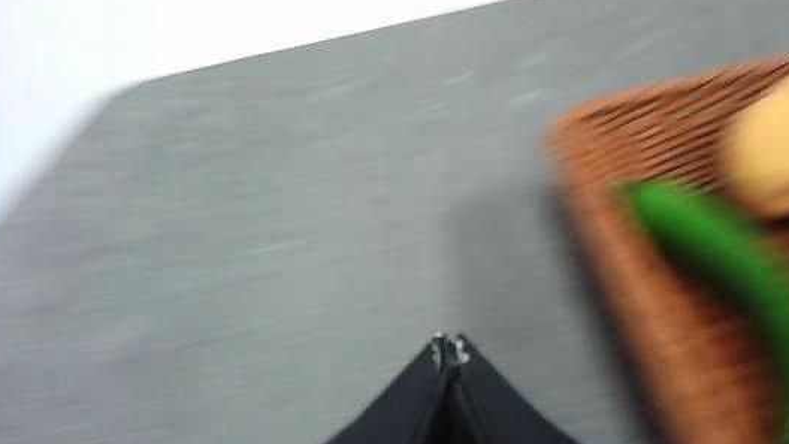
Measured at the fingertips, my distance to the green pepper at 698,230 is 19 cm.
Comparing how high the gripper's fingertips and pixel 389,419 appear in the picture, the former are higher.
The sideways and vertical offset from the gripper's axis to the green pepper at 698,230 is 10 cm to the right and 3 cm down.
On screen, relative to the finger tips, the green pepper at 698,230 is higher.
